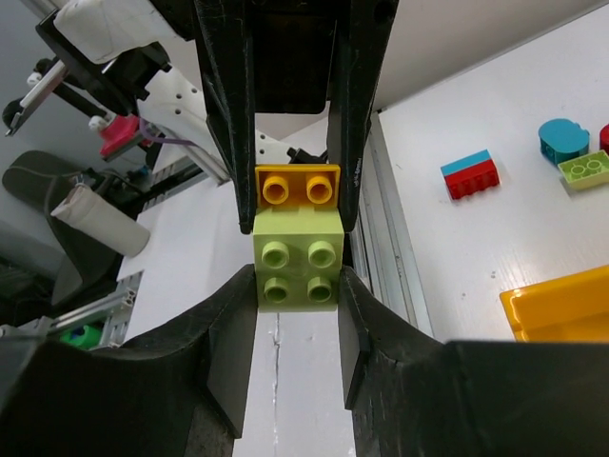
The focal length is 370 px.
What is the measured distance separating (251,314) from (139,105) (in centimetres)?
41.7

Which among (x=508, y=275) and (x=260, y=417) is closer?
(x=508, y=275)

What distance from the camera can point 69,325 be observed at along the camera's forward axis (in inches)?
31.11

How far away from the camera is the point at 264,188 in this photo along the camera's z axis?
137 mm

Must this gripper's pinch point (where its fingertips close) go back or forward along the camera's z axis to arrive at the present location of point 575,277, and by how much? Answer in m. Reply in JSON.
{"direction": "forward", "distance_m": 0.165}

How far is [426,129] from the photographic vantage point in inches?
24.46

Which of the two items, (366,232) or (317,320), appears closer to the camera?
(317,320)

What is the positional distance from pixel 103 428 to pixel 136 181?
304.6 cm

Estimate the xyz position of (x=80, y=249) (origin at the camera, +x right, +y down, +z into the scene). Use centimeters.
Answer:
(-109.8, 11.4, 174.9)

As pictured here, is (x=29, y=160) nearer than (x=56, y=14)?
No

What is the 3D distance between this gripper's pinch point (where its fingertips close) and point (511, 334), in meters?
0.331

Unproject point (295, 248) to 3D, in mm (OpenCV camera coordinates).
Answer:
(-6, 8, 130)

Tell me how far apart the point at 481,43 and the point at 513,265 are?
0.454 metres

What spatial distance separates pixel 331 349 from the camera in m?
0.476

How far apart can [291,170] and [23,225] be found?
121.92 inches

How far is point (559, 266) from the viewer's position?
39.8 cm

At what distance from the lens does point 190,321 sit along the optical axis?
8.8cm

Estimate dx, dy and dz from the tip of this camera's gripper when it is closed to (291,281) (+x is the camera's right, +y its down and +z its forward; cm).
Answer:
(-0.2, 0.1, -1.3)

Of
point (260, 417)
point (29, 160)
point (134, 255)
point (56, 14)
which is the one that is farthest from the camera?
point (29, 160)

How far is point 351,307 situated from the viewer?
0.327 ft

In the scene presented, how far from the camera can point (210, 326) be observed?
3.36 inches

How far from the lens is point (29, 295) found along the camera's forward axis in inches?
105.21

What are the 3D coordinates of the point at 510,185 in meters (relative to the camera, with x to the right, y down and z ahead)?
(0.257, -0.053, 0.483)

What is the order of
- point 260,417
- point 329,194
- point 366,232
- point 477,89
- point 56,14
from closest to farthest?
point 329,194, point 56,14, point 260,417, point 366,232, point 477,89

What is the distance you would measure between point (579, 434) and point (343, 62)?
13.6 centimetres

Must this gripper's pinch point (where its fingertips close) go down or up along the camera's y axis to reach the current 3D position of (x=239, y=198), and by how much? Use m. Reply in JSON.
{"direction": "up", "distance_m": 0.029}

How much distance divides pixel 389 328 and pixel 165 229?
878 millimetres
